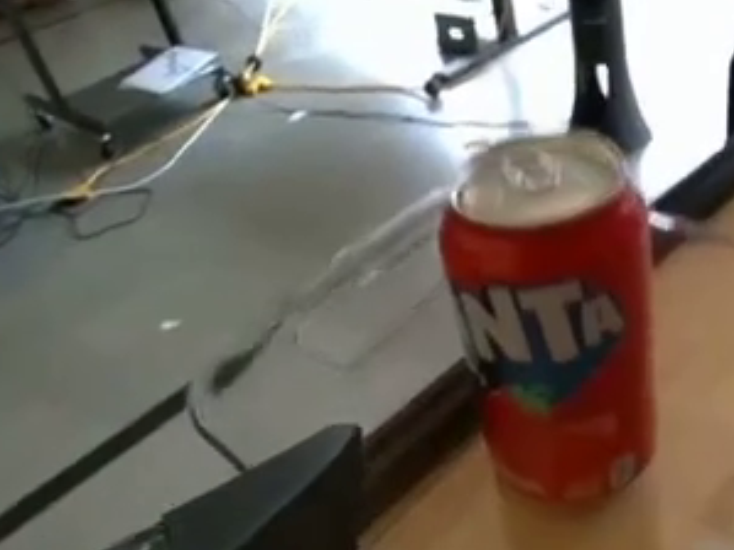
From the camera, how far is the surface at (443,138)? (Unit: meters) 2.51 m
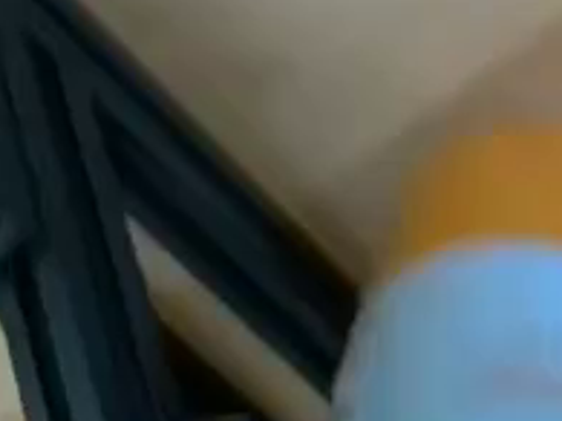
From the camera, how far is the surface at (387,281)? (Unit: meters) 0.18 m
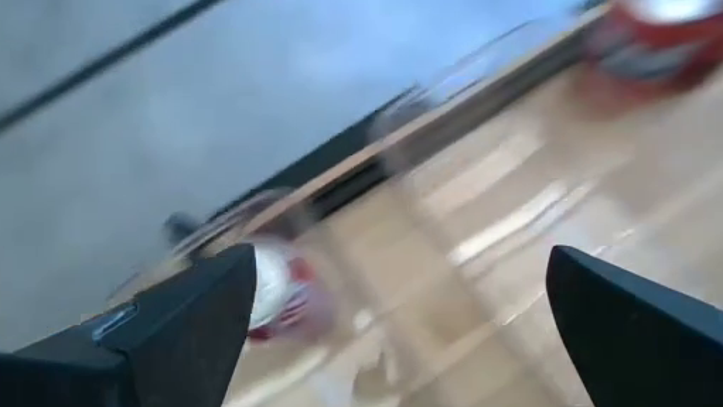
From the camera, how far is the surface at (497,212)? (Unit: meters) 0.40 m
